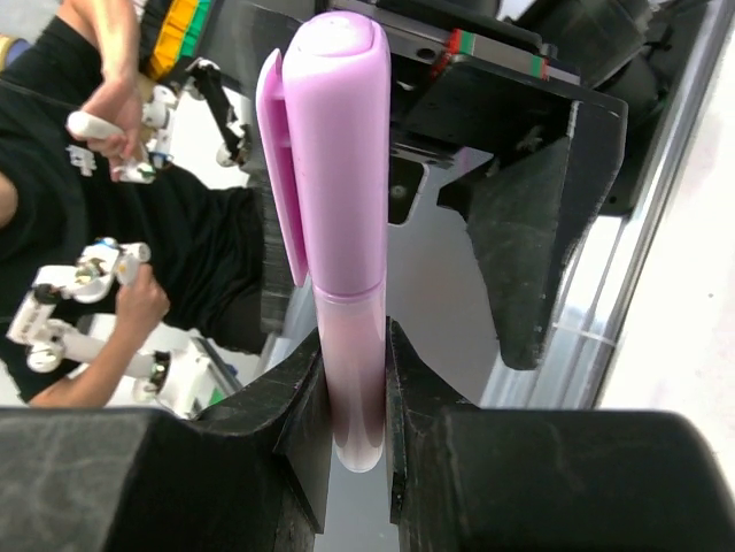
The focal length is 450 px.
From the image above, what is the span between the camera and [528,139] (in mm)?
152

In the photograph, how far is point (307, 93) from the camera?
0.066 metres

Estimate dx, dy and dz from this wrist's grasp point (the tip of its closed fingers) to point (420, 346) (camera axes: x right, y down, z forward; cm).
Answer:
(5.6, 6.5, 36.8)

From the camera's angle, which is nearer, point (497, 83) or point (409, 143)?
point (497, 83)

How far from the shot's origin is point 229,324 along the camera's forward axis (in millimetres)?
1021

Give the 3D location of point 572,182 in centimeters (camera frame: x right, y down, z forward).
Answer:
(5.6, -2.6, 12.9)

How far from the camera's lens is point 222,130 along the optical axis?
38.20 inches

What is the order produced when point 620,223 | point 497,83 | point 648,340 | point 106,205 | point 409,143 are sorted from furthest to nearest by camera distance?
1. point 106,205
2. point 620,223
3. point 648,340
4. point 409,143
5. point 497,83

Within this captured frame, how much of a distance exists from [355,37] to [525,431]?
0.057 m

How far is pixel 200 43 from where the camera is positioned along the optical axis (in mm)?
1199

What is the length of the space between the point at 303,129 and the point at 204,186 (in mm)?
1122

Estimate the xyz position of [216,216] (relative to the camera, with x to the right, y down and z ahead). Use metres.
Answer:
(-0.378, -0.134, 1.066)

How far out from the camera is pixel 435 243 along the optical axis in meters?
0.550

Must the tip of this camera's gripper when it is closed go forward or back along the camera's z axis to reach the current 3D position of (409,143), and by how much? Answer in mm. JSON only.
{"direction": "forward", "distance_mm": 49}

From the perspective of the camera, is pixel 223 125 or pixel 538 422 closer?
pixel 538 422

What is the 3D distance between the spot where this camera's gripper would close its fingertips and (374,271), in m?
0.066

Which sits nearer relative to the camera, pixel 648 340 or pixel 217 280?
pixel 648 340

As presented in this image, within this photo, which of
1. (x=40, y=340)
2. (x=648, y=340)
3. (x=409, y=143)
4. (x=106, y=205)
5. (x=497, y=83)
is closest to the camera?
(x=497, y=83)

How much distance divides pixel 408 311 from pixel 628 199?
0.886 ft

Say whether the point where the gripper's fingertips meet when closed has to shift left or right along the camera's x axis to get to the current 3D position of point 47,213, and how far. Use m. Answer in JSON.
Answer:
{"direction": "left", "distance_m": 0.593}

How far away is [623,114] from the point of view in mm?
134

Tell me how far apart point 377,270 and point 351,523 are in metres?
0.509

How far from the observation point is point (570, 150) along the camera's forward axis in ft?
0.423

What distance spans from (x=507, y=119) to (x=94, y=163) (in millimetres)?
981

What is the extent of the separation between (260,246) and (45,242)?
1.322 ft

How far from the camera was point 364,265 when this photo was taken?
0.084m

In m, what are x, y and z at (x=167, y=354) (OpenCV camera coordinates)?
(-0.469, 0.181, 1.007)
